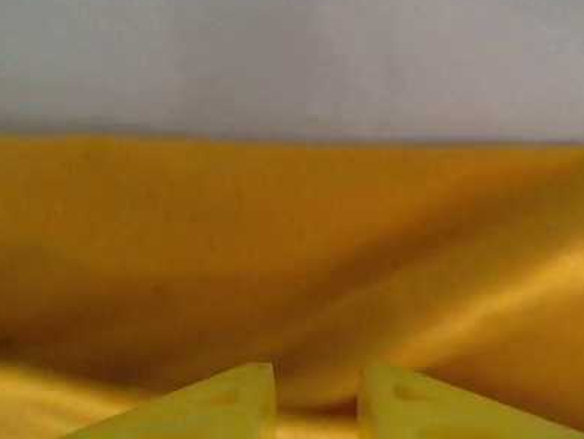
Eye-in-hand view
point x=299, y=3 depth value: 11.6 centimeters
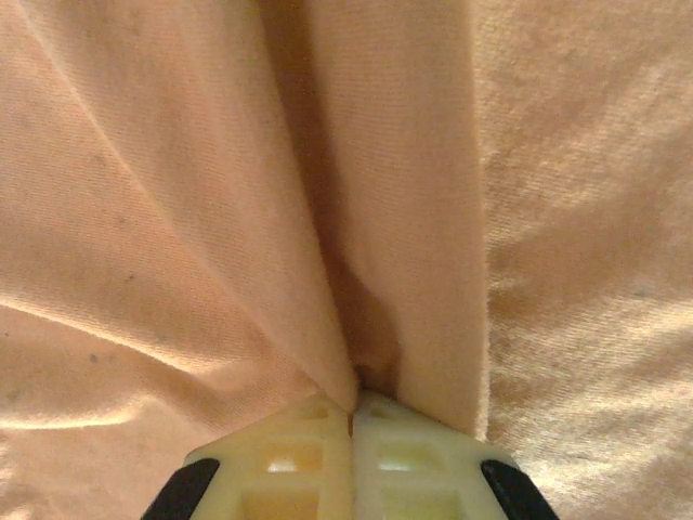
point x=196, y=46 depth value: 6.8 centimeters
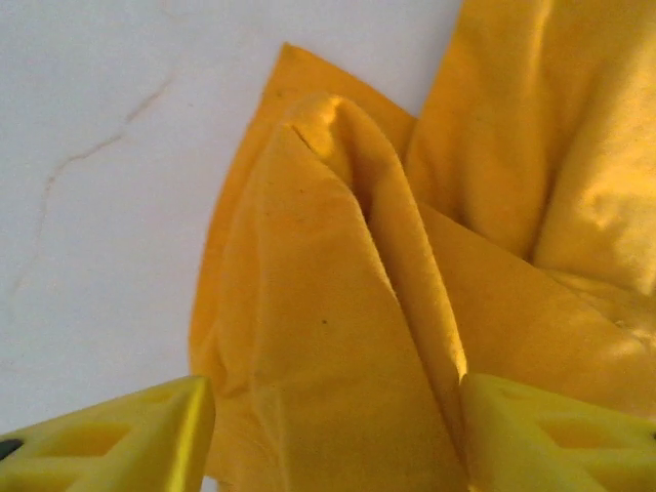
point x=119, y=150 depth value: 16.6 centimeters
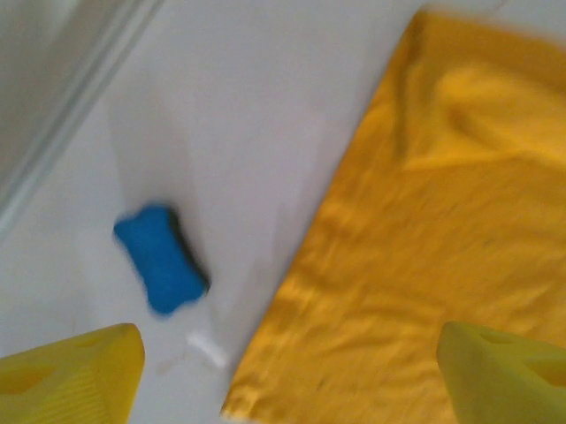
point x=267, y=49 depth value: 23.3 centimeters
